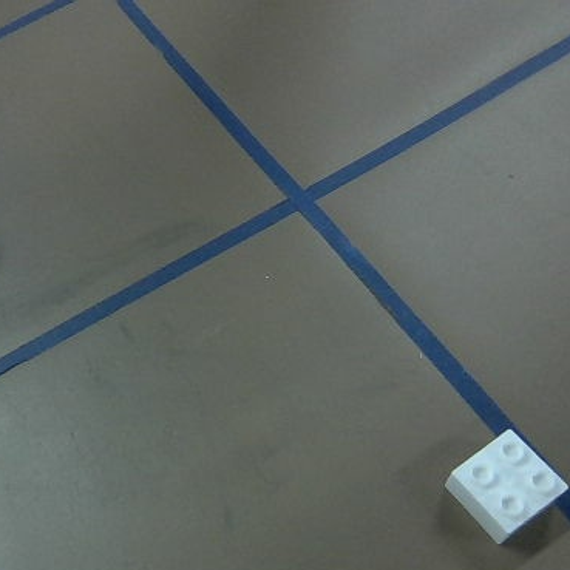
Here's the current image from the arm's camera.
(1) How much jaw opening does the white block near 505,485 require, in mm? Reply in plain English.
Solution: To grasp the white block near 505,485, the gripper must open about 34 millimeters.
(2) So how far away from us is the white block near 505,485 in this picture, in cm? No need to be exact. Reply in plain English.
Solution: The white block near 505,485 has a depth from the camera of 29 centimeters.
